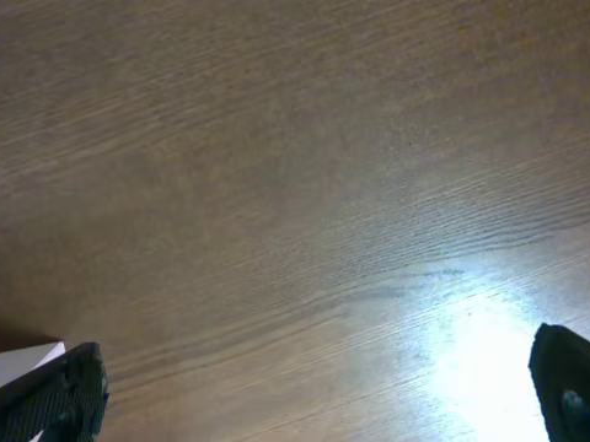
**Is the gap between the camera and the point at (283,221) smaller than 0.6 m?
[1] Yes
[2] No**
[1] Yes

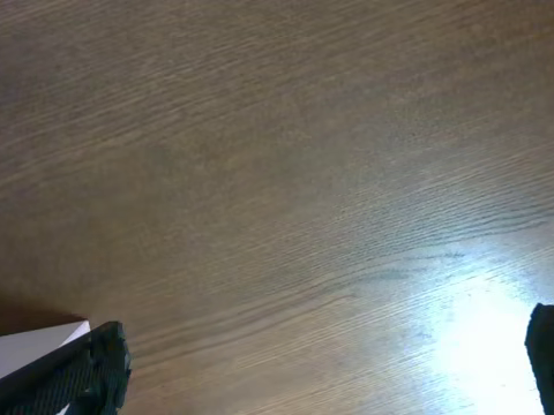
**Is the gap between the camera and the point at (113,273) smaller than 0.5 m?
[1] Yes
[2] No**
[1] Yes

